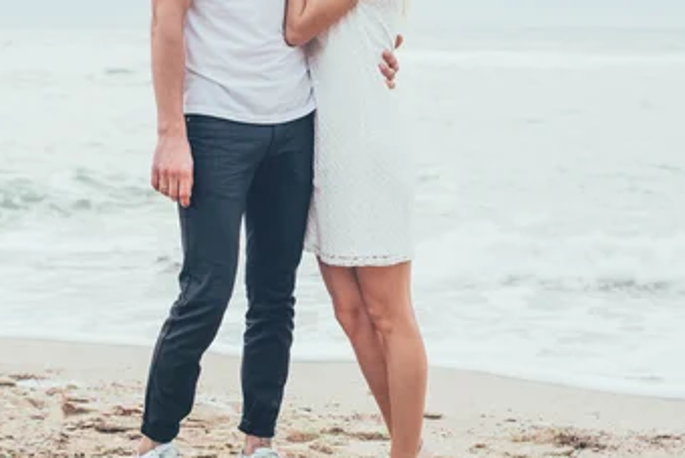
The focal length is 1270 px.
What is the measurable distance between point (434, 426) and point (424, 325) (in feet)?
6.43

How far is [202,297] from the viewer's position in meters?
3.39

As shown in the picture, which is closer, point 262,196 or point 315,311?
point 262,196

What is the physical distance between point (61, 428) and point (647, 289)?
15.1 ft

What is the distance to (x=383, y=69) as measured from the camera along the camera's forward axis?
3478mm

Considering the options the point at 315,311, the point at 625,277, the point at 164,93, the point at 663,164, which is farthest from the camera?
the point at 663,164

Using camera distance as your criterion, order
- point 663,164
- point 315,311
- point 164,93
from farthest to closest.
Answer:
point 663,164
point 315,311
point 164,93

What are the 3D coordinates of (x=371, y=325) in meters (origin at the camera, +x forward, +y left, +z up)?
(3.67, -0.08, -0.28)

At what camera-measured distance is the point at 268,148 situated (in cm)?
340

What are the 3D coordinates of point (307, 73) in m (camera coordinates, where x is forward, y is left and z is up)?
(3.50, 0.10, 0.43)

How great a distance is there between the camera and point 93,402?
16.4ft

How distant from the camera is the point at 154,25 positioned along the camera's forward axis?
3311mm

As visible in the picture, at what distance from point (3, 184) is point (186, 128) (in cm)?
925

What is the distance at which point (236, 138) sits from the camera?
3.35 m

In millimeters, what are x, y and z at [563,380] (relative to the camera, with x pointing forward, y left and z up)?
(5845, -1014, -693)

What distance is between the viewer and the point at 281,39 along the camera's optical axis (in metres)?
3.40

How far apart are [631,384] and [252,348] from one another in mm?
2644

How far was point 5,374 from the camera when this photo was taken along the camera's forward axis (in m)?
5.63

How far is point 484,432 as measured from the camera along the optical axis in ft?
16.3

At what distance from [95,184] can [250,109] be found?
924 centimetres

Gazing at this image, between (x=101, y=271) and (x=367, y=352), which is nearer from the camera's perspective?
(x=367, y=352)

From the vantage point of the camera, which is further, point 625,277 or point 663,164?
point 663,164

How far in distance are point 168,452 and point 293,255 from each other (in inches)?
25.8
